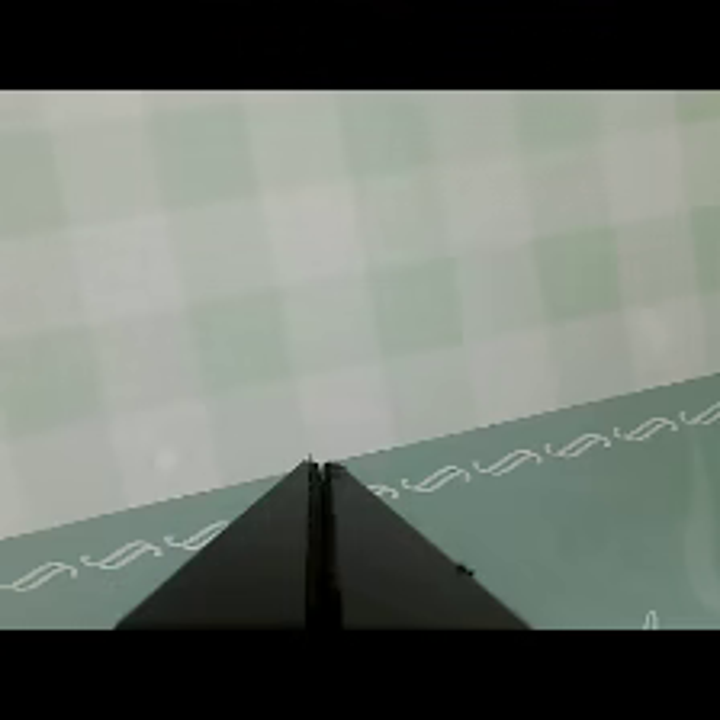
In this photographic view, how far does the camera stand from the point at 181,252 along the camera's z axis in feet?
1.037

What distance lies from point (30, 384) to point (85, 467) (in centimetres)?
4.0

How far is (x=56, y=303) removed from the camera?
308 millimetres

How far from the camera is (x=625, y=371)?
35.9 centimetres

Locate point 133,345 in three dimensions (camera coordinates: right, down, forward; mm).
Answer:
(-83, -11, 315)

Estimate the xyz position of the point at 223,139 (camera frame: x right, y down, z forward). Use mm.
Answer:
(-46, -95, 316)

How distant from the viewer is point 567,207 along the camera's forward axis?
1.137ft

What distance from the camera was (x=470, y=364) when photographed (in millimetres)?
344

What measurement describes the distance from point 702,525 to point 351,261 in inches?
8.39

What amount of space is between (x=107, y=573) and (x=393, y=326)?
6.28 inches

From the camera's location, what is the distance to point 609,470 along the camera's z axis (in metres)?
0.362

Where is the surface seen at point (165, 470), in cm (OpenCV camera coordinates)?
(-7.1, 4.1, 32.2)

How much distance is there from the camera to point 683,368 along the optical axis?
0.365m

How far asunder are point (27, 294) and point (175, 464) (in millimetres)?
90

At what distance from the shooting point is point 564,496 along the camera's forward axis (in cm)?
35.8

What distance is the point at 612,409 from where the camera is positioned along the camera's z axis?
0.360 m

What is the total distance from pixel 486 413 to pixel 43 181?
0.210 meters

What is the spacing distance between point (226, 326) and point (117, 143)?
0.085 meters
